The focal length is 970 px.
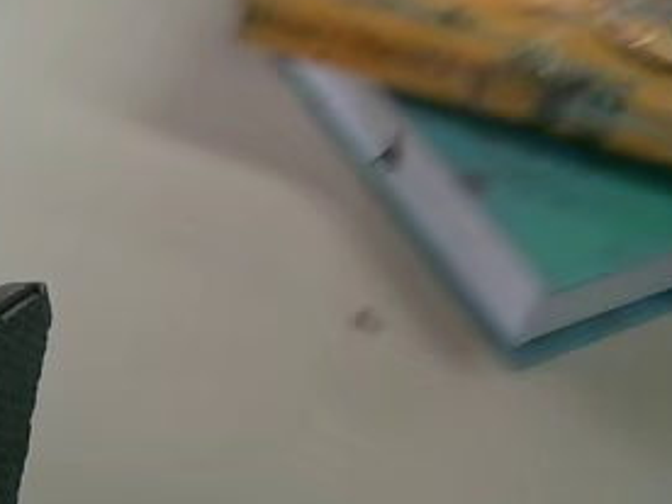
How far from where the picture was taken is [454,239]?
29.1 cm

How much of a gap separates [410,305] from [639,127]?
0.086 m

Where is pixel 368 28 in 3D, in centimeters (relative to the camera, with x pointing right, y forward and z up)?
(1.0, 29.6, 6.9)

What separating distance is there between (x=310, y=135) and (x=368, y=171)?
0.084ft

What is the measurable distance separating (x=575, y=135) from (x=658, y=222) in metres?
0.036

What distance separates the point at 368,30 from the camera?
0.972 ft

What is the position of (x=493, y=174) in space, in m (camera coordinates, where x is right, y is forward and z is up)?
(0.047, 0.292, 0.024)

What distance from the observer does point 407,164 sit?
30.6 cm

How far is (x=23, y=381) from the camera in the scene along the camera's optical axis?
9.4 centimetres

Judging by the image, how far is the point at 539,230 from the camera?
279mm

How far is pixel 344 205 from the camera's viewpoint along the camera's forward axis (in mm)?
313

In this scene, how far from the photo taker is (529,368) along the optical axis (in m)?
0.282

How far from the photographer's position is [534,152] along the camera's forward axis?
0.303 meters

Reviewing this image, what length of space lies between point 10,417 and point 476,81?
0.229 metres

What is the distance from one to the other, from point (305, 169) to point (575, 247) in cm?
9.4

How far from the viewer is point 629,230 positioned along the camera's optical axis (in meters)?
0.286

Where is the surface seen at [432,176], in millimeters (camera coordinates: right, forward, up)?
(29, 295, 23)
